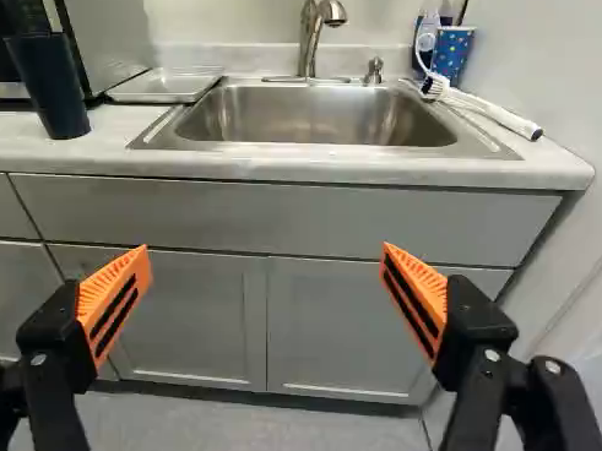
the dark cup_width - 2.9 in.
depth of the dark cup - 17.4 in.
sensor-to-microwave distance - 23.3 in.
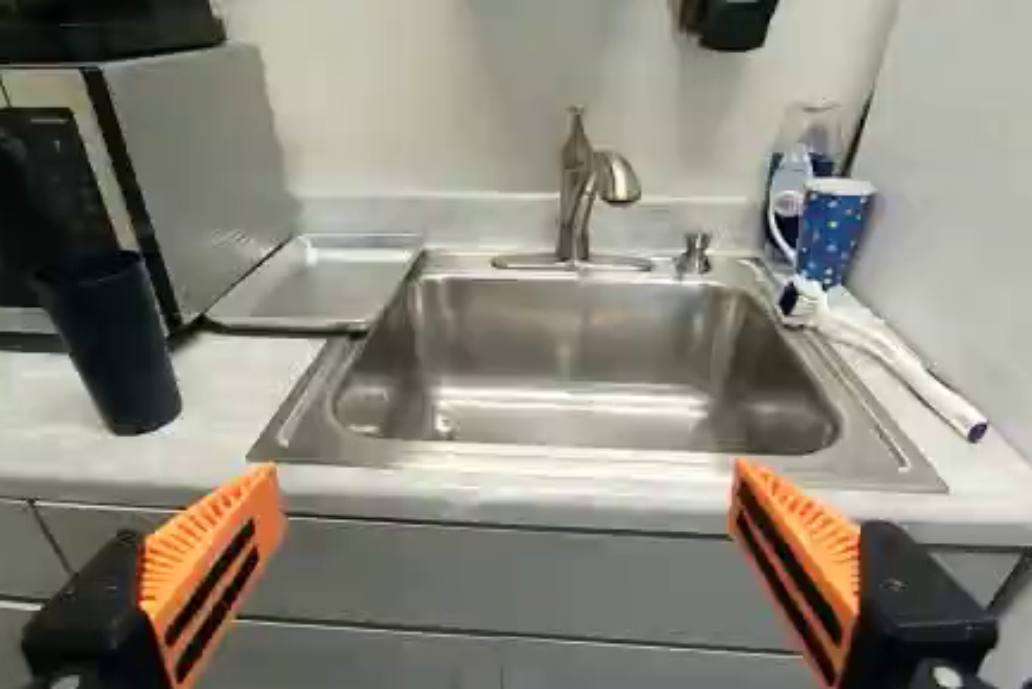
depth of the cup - 18.8 in.
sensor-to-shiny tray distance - 30.9 in.
